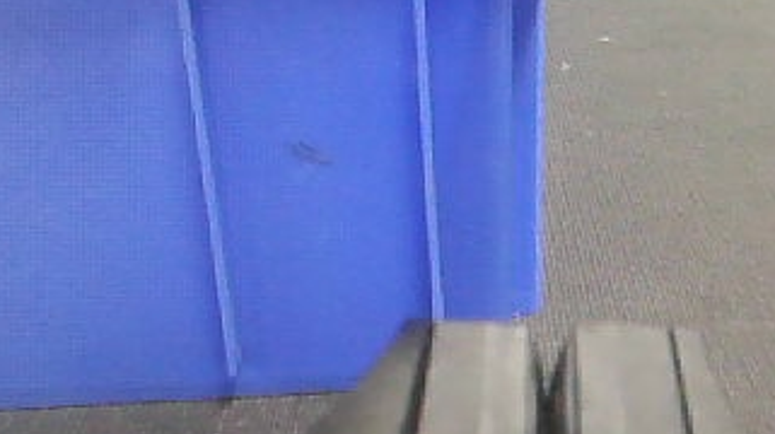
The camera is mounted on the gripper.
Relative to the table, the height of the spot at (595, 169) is 0.0 in.
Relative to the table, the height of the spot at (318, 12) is 5.2 in.
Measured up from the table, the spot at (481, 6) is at 5.3 in.
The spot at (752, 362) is 0.0 in above the table.
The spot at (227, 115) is 4.0 in above the table.
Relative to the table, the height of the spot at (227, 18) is 5.2 in.
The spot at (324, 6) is 5.3 in above the table.
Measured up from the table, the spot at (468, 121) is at 3.8 in.
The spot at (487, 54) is 4.7 in above the table.
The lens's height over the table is 8.6 in.
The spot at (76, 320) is 1.3 in above the table.
